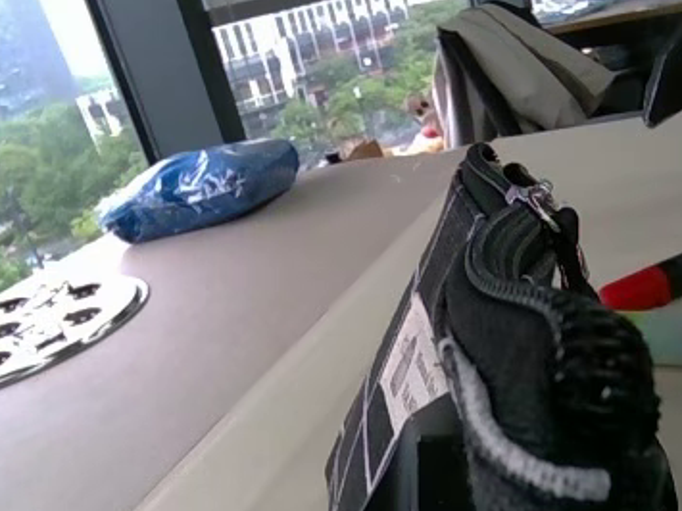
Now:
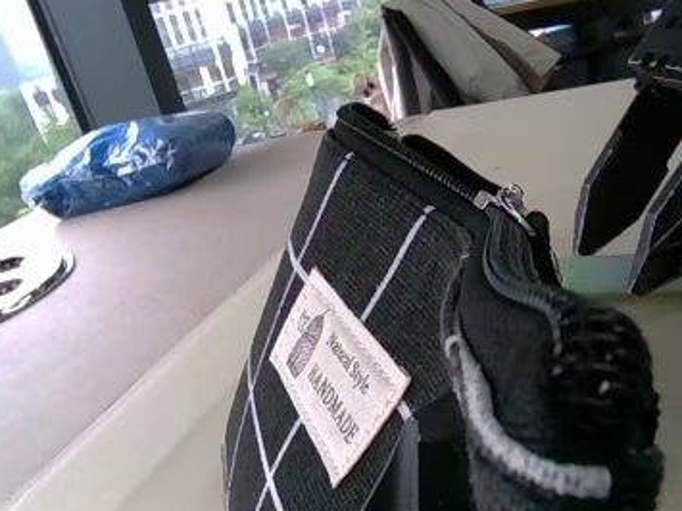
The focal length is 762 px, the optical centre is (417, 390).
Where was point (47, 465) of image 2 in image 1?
[140, 505]
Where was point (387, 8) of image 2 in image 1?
[442, 29]
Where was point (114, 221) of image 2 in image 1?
[184, 249]
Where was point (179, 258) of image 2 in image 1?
[250, 288]
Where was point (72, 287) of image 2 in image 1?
[147, 317]
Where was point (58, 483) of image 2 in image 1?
out of view
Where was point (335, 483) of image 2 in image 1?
out of view
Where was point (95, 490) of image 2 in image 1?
out of view
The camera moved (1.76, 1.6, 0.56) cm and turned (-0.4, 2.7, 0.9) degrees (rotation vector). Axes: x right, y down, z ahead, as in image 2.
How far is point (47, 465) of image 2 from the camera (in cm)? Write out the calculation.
Match in image 1: (140, 505)
Lens distortion: small
Corrected for the turn = (140, 505) rotated by (0.4, -2.7, -0.9) degrees = (101, 506)
Shift in x = 101 - 47 = 54 px
Pixels from centre = 101 - 417 = -316 px
Depth = (focal length * move right - pixels from centre * move ahead) / shift = (762 * 1.76 - (-316) * 0.56) / 54 = (1341.12 - (-176.96)) / 54 = 1518.08 / 54 = 28.1 cm
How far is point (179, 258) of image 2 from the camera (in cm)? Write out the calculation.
Match in image 1: (250, 288)
Lens distortion: small
Corrected for the turn = (250, 288) rotated by (0.4, -2.7, -0.9) degrees = (210, 284)
Shift in x = 210 - 179 = 31 px
Pixels from centre = 210 - 417 = -207 px
Depth = (focal length * move right - pixels from centre * move ahead) / shift = (762 * 1.76 - (-207) * 0.56) / 31 = (1341.12 - (-115.92)) / 31 = 1457.04 / 31 = 47.0 cm
